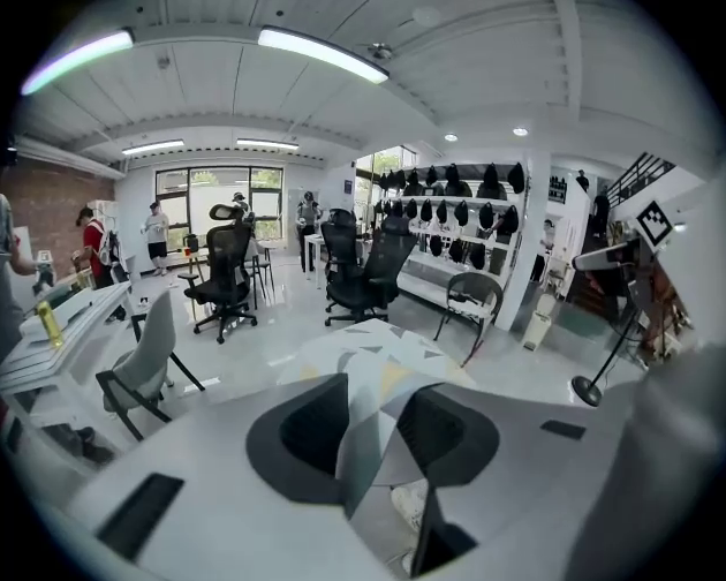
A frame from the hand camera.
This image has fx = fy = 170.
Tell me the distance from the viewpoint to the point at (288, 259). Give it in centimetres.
401.1 centimetres.
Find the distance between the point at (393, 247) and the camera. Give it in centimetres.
156.3 centimetres.
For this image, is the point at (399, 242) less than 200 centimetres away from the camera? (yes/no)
Yes.
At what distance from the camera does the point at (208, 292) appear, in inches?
47.4 inches.
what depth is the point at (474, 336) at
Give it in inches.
68.2 inches.
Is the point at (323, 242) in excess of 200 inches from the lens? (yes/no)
No.
